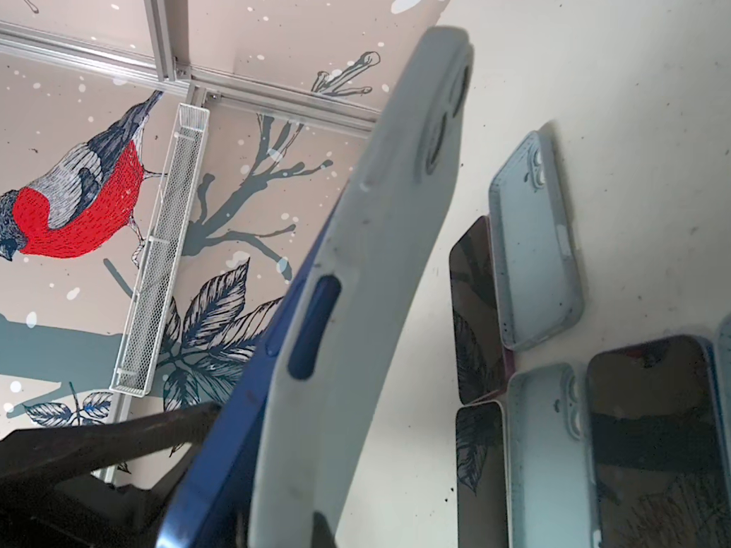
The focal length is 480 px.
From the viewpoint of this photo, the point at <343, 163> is 36.6 in away.
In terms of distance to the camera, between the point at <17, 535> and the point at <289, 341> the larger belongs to the point at <17, 535>.
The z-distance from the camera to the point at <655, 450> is 10.1 in.
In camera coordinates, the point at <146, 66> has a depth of 32.1 in.
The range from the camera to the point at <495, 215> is 17.4 in.
